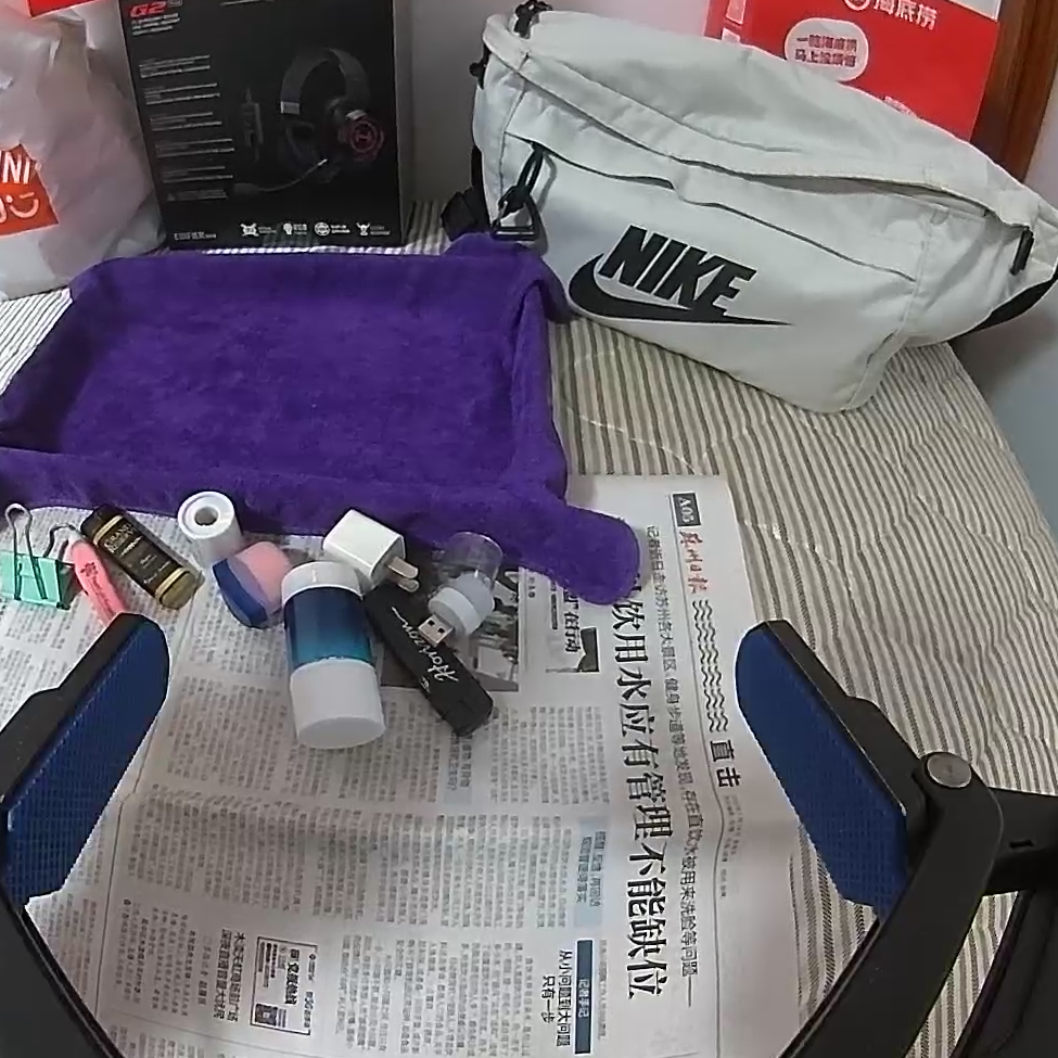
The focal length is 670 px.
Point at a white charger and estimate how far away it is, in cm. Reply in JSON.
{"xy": [371, 548], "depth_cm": 29.5}
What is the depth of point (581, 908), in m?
0.202
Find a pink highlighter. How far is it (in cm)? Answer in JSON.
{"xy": [92, 576], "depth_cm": 29.5}
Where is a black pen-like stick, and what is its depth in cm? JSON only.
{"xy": [433, 673], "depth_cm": 26.7}
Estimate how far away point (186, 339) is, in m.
0.437
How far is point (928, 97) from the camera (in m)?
0.378
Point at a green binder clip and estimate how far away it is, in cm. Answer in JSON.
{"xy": [35, 571], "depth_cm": 28.8}
